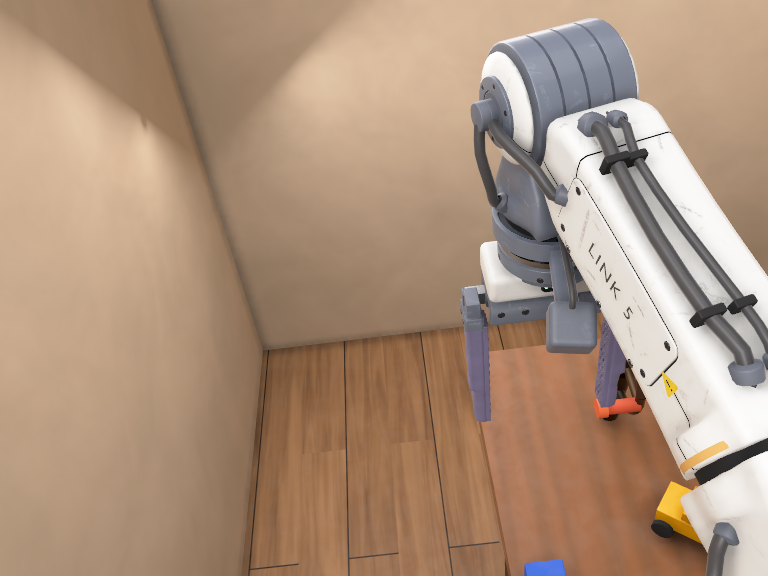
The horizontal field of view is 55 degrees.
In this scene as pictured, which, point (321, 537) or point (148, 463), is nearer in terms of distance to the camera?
point (148, 463)

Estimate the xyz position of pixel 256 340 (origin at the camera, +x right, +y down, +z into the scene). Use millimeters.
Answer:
(-451, 186, 2598)

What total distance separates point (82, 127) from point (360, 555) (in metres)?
1.34

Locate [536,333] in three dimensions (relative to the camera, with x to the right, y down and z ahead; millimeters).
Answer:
(540, 161, 2599)

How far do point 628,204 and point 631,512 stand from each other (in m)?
0.97

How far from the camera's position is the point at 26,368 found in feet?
3.44

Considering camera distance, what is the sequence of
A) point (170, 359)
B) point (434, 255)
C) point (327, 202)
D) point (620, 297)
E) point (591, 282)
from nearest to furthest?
1. point (620, 297)
2. point (591, 282)
3. point (170, 359)
4. point (327, 202)
5. point (434, 255)

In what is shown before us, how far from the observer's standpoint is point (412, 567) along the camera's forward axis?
78.67 inches

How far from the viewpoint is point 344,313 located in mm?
2589

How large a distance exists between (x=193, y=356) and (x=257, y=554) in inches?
25.24

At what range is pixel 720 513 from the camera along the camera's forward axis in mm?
282

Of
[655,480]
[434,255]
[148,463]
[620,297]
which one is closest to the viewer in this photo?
[620,297]

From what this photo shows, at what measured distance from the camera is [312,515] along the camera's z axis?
2.15 m

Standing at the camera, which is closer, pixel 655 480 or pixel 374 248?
pixel 655 480

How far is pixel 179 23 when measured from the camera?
1.89 metres

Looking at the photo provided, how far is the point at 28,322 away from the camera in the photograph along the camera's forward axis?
1.07 meters

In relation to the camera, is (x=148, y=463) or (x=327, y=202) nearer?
(x=148, y=463)

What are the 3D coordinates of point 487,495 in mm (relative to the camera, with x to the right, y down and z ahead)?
(301, 604, 2138)

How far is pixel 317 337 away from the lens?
8.725ft

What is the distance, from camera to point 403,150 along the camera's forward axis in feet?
7.12

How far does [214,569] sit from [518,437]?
933 millimetres

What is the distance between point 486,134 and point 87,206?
3.988 ft

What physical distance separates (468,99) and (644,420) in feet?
3.68
